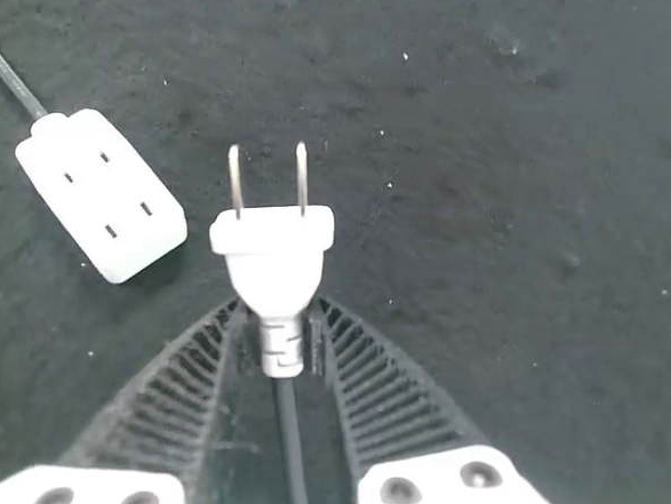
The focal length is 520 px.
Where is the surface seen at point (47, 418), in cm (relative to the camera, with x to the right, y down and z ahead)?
(-8.4, 4.9, 15.1)

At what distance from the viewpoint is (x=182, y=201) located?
0.181 meters

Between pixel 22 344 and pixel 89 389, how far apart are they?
24 millimetres

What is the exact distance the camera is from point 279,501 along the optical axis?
15.8 centimetres

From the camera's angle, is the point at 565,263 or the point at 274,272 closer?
the point at 274,272

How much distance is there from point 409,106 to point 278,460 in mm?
145

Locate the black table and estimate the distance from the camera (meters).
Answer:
[509, 146], 0.223 meters

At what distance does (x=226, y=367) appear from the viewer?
4.01 inches

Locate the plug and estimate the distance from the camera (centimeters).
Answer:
(272, 249), 10.8 centimeters

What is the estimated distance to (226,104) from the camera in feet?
0.644

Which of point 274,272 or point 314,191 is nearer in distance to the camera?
point 274,272

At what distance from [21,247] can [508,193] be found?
18.0 cm

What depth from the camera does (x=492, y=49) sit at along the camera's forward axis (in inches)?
9.38

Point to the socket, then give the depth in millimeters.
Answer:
(100, 192), 150 millimeters

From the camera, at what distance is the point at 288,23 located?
0.215 meters

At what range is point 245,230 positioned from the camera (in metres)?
0.107

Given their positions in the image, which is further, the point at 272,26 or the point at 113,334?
the point at 272,26

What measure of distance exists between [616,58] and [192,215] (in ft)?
0.714

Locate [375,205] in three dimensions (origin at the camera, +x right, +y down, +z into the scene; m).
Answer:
(0.015, -0.018, 0.199)

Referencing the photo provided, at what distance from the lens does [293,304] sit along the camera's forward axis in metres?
0.117
